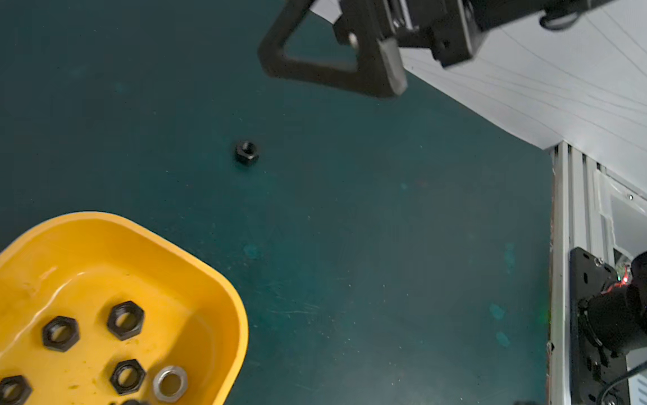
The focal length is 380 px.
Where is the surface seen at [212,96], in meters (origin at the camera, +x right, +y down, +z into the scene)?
(-0.126, -0.113, 0.437)

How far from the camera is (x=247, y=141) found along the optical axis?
1.337 ft

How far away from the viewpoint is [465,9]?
0.154 m

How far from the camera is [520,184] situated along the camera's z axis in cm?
53.8

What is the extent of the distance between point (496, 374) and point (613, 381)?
14.3 centimetres

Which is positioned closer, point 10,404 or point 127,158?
point 10,404

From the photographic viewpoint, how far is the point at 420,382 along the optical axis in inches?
13.78

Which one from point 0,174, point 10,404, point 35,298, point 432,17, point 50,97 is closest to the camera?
point 432,17

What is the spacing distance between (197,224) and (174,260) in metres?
0.083

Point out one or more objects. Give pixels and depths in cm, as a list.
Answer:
- loose nut [246,153]: 40.9 cm
- nuts [126,319]: 29.7 cm

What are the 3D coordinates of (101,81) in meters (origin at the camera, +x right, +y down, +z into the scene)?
(-0.231, -0.118, 0.401)

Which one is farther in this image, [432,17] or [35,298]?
[35,298]

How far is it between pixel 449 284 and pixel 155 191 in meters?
0.317

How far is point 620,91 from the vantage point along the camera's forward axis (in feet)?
1.767

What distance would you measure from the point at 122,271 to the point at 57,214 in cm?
7.6

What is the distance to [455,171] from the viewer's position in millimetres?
506

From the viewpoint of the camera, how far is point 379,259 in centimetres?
40.1

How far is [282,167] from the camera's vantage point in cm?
42.0
